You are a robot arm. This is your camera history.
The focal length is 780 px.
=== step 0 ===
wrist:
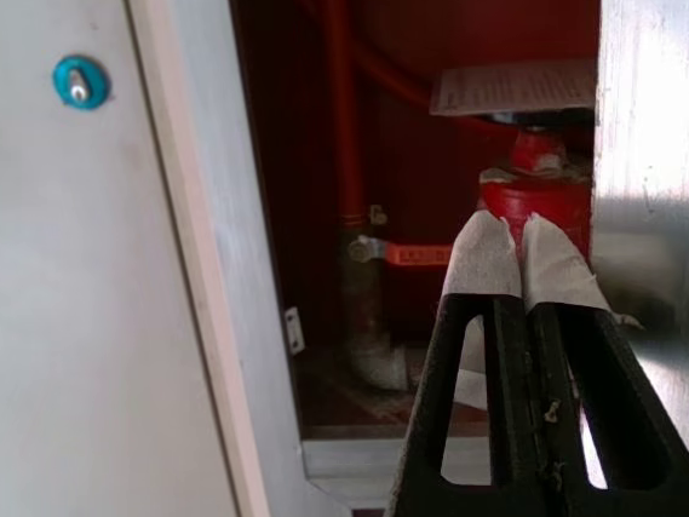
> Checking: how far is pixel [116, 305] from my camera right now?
89.1cm
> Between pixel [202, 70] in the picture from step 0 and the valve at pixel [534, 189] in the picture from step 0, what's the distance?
25.4cm
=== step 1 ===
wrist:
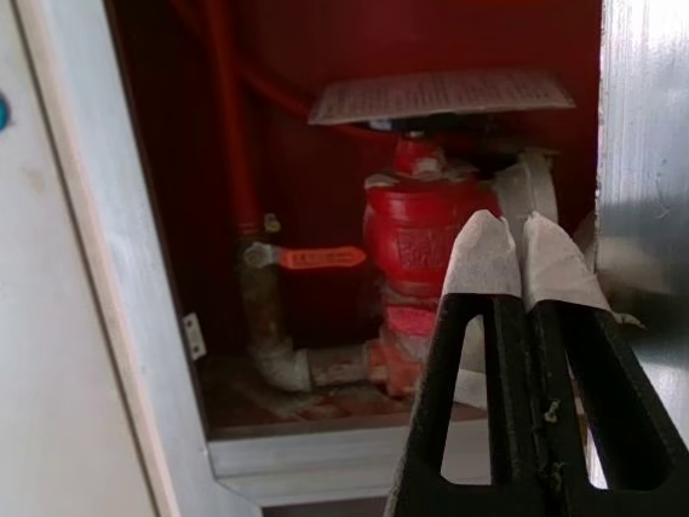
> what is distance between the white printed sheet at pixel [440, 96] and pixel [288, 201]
19.5cm
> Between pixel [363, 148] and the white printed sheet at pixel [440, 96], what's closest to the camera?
the white printed sheet at pixel [440, 96]
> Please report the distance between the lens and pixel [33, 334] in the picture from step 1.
91.8cm
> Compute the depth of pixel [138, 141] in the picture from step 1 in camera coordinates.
58.4cm
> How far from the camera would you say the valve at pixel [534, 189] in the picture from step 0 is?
59.0cm
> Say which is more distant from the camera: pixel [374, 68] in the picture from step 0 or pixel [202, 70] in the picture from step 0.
pixel [374, 68] in the picture from step 0
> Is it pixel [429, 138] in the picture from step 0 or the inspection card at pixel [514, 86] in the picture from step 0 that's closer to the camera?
the inspection card at pixel [514, 86] in the picture from step 0
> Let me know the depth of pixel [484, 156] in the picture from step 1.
69.2cm
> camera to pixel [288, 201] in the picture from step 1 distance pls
74.7cm
